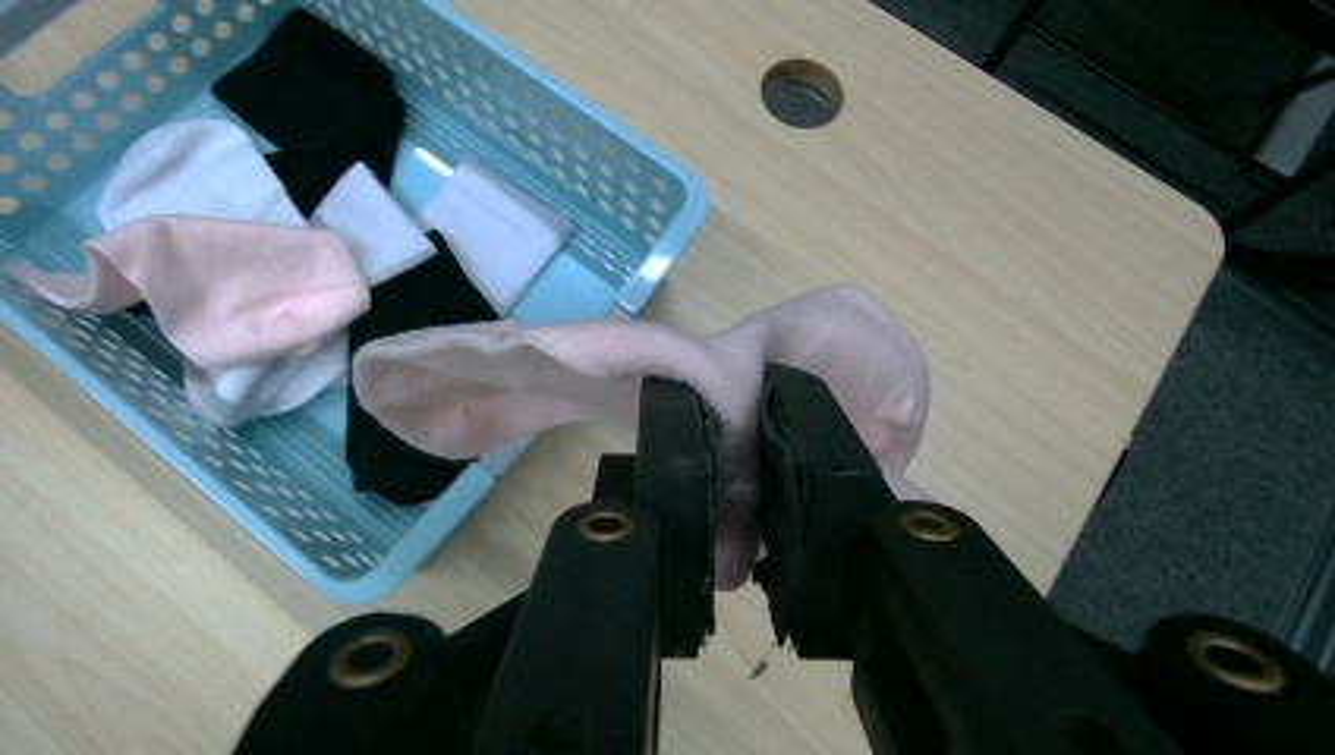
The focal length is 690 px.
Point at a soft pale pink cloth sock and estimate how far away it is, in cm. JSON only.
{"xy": [253, 290], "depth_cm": 29.7}
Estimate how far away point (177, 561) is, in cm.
30.7
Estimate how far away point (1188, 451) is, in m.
1.044
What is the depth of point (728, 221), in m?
0.373
